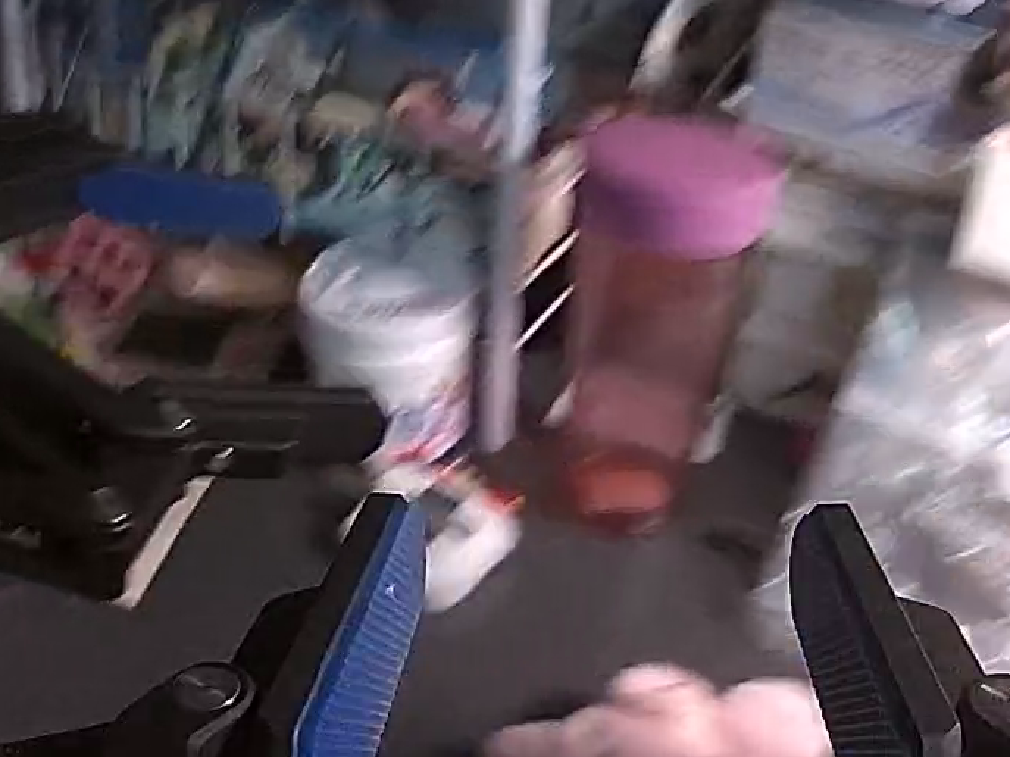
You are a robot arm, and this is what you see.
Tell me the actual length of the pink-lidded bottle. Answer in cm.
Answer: 17.3 cm.
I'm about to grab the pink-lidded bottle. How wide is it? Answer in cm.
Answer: 6.1 cm.
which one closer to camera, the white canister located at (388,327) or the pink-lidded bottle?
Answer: The pink-lidded bottle.
